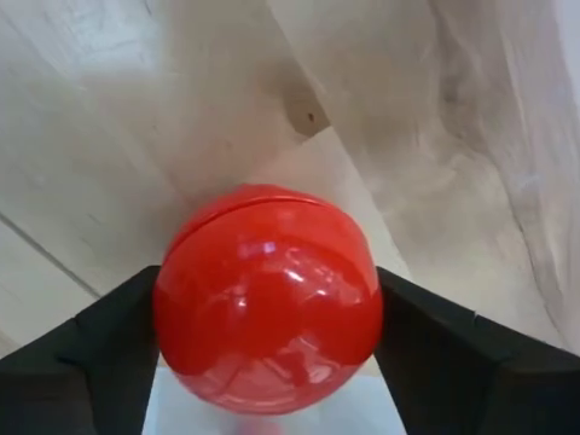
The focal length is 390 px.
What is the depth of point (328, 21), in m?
0.089
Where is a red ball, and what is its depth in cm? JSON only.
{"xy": [267, 296], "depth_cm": 7.7}
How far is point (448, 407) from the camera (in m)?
0.071
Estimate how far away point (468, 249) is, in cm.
12.8
